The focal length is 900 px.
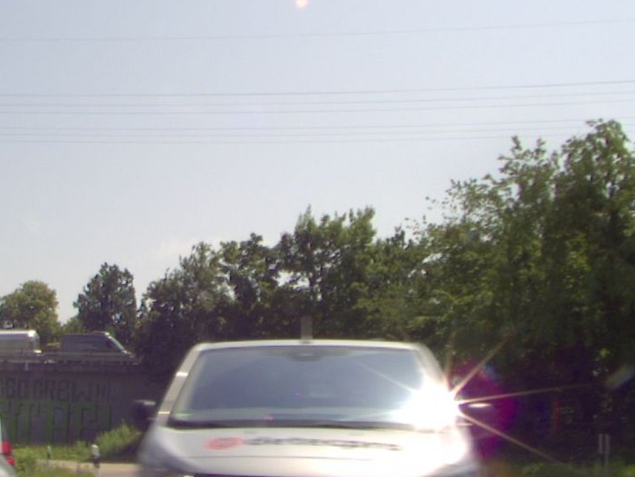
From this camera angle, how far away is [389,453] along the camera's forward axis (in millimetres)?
4501

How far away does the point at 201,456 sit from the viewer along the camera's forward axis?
444 cm

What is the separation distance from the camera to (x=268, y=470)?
4223 mm

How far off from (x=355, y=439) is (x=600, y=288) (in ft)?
89.6

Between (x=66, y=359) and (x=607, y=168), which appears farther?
(x=66, y=359)

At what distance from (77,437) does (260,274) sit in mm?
17408

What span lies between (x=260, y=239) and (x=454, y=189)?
15.3m

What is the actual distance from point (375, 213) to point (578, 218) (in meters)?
27.6

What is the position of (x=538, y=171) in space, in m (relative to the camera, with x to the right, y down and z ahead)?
(7.42, -2.07, 34.21)

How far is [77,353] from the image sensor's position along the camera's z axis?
60.7 m

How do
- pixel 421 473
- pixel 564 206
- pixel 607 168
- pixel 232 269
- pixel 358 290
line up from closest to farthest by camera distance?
pixel 421 473 → pixel 564 206 → pixel 607 168 → pixel 358 290 → pixel 232 269

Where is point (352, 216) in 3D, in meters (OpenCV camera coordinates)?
(1.96, -1.23, 58.75)

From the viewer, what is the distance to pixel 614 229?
3372 cm

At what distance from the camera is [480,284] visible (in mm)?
38070

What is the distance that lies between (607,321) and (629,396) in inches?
112

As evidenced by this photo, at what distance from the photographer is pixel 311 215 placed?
56.9 metres

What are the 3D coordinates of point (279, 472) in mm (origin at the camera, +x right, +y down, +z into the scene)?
(-171, 1053, 4200)

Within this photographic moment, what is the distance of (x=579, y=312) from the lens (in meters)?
34.5

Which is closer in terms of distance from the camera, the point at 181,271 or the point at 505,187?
the point at 505,187

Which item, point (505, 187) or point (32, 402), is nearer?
point (505, 187)

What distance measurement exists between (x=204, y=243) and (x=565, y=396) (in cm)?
2572

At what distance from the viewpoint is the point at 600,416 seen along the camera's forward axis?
36087 millimetres

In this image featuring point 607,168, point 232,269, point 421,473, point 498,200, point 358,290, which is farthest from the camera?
point 232,269
